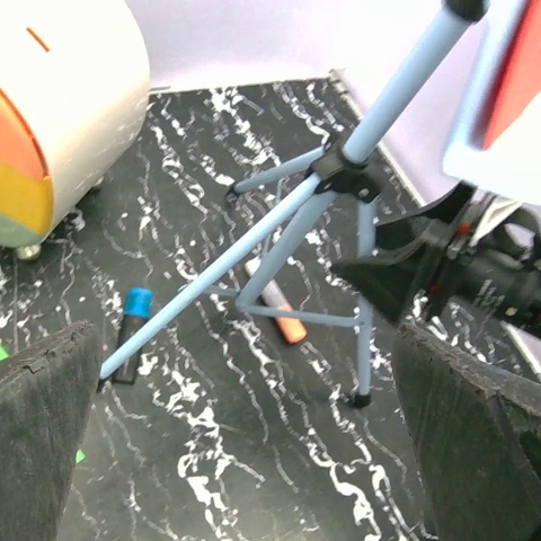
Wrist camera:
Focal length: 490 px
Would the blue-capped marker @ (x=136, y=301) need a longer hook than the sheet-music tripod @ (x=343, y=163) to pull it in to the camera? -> yes
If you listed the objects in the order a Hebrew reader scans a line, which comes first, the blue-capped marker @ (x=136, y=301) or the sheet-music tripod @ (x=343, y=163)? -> the sheet-music tripod
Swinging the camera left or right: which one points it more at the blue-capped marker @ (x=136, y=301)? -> left
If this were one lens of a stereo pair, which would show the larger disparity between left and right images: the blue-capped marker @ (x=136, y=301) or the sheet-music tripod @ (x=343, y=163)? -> the sheet-music tripod
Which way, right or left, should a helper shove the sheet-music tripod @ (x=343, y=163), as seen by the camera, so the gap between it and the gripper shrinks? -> left
